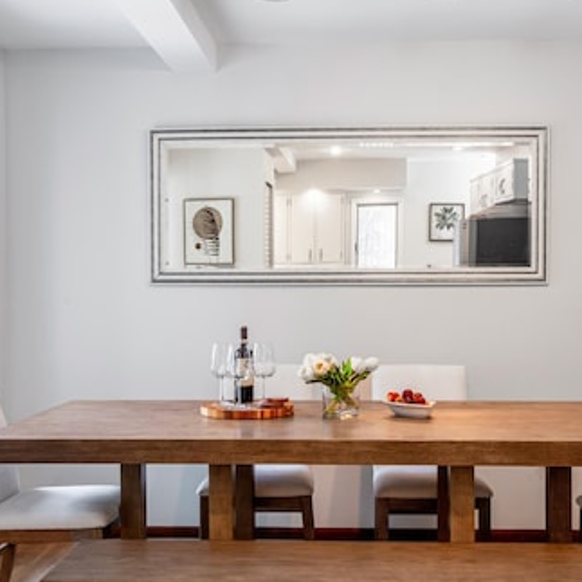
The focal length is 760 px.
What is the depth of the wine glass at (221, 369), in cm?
276.1
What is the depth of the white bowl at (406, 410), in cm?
267.8
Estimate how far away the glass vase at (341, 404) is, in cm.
268.9
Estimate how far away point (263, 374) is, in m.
2.74
